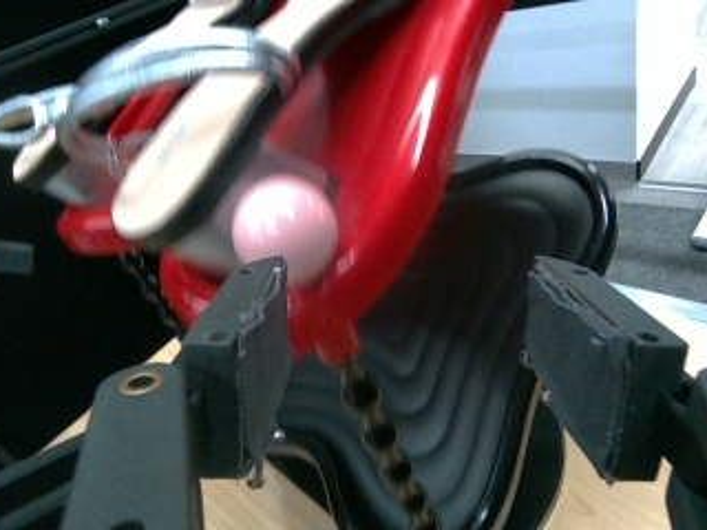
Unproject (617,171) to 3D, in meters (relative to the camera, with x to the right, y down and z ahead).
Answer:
(0.918, -0.327, 1.638)

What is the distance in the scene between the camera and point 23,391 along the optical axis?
3.432 ft

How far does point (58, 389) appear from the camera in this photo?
43.17 inches

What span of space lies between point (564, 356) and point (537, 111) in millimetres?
1826

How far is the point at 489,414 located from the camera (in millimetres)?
306

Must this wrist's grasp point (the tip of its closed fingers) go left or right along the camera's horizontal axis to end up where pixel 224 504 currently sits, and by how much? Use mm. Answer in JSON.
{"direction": "left", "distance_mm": 140}

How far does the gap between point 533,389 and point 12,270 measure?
1.399ft

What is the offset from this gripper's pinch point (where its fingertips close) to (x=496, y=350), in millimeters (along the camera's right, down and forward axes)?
(85, 51, 211)

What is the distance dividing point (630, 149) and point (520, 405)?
1.604 metres

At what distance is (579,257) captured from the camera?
0.292m

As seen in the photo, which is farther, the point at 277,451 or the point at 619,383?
the point at 277,451

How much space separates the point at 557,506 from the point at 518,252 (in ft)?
0.710

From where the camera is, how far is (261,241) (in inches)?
6.24

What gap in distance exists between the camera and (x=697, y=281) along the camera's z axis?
4.072ft

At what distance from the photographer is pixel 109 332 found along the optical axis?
45.30 inches

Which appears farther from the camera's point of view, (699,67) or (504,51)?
(699,67)

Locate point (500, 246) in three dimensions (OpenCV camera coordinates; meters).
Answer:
(0.107, -0.014, 0.347)

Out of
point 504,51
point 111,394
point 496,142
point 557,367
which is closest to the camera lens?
point 111,394

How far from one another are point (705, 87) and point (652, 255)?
1067 millimetres

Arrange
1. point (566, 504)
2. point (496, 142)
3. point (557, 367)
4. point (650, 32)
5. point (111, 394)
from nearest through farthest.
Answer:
1. point (111, 394)
2. point (557, 367)
3. point (566, 504)
4. point (650, 32)
5. point (496, 142)

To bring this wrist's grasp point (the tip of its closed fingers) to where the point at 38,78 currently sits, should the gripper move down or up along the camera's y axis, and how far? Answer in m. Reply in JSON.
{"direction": "up", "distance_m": 0.370}

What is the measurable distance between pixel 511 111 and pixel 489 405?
1.683m

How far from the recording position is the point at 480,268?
0.351 metres

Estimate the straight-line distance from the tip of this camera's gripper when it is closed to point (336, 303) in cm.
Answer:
6.1

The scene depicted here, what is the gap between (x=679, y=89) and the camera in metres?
1.789

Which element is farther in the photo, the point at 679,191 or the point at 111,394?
the point at 679,191

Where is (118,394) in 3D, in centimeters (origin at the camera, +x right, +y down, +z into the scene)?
(-3.2, 1.8, 6.6)
